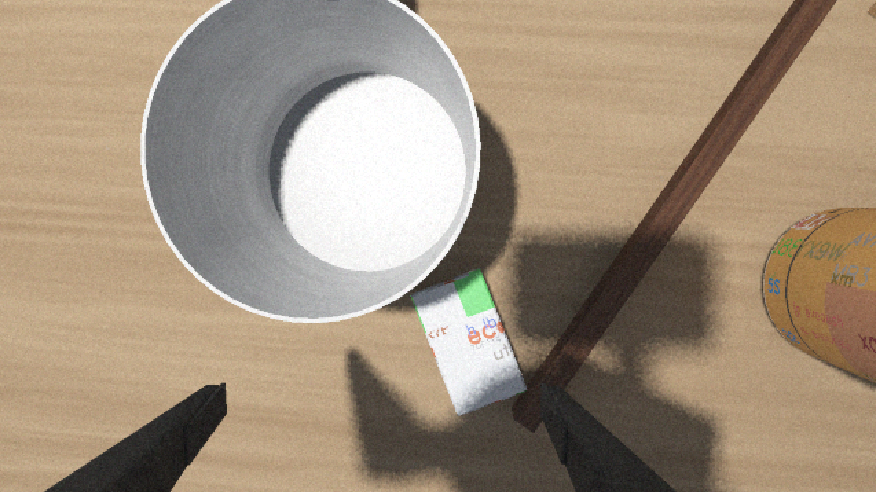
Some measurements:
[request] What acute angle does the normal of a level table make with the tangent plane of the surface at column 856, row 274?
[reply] 0 deg.
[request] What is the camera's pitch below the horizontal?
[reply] 85 deg.
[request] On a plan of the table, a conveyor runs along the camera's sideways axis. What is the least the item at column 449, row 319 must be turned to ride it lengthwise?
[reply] 68 deg.
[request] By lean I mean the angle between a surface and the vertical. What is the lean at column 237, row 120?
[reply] 3 deg.
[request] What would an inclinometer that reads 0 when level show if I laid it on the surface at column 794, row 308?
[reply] 90 deg.
